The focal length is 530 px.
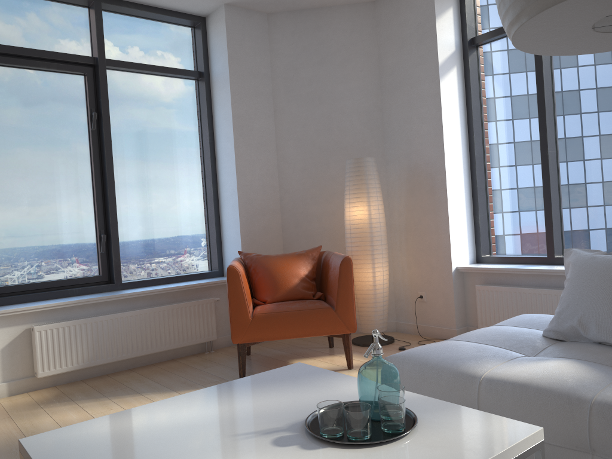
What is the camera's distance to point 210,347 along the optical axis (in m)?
4.58

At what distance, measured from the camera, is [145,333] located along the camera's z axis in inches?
163

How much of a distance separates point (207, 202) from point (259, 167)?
623 millimetres

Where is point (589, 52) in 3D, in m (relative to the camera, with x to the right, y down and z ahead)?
(0.79, -0.49, 1.47)

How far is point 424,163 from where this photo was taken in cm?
446

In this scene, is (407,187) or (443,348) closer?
(443,348)

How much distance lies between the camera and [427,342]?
4327mm

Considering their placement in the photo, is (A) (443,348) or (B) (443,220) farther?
(B) (443,220)

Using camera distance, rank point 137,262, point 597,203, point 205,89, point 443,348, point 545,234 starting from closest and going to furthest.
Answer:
point 443,348 → point 597,203 → point 545,234 → point 137,262 → point 205,89

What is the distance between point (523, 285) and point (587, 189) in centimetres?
84

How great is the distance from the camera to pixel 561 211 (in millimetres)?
4048

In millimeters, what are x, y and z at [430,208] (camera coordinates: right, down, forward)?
(1043, -178, 4438)

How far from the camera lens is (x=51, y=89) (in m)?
4.16

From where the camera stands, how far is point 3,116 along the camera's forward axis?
156 inches

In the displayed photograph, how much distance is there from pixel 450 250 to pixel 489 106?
1.27 m

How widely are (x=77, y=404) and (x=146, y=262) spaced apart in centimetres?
149

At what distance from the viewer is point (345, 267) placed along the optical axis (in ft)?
12.0

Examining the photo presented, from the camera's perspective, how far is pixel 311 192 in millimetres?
4886

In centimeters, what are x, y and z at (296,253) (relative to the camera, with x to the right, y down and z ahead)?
(-7, 19, 413)

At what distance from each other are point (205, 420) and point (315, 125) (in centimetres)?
358

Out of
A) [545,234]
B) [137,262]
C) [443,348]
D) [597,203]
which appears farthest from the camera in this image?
[137,262]

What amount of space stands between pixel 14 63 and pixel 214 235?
82.2 inches
